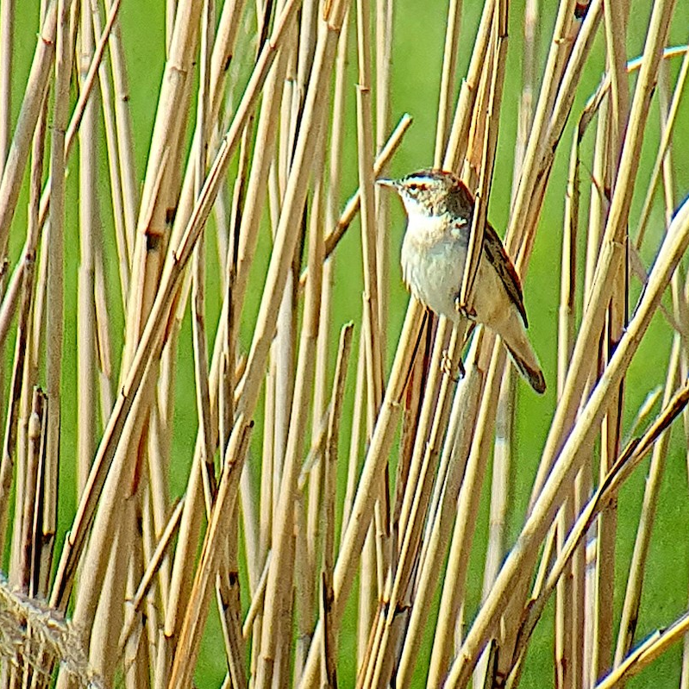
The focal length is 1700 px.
Input: I need the length of the bird. (Unit: meters) Answer in JSON.
Output: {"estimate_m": 0.127}
Input: I'm about to grab the bird. How wide is it, in meters? Answer in JSON.
Output: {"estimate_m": 0.051}
Input: Find the distance between the bird and the camera. (Unit: meters) Answer in JSON.
Output: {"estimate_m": 0.865}
